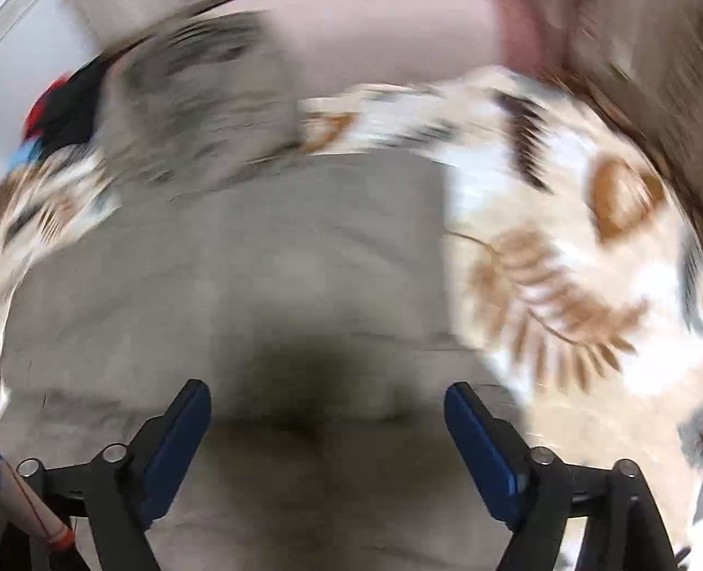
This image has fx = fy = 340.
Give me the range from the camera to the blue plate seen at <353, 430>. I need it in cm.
I can't tell, because I don't see any blue plate.

Give a pixel on the leaf blanket, and its distance along the optical axis in cm.
<580, 264>, 23.1 centimeters

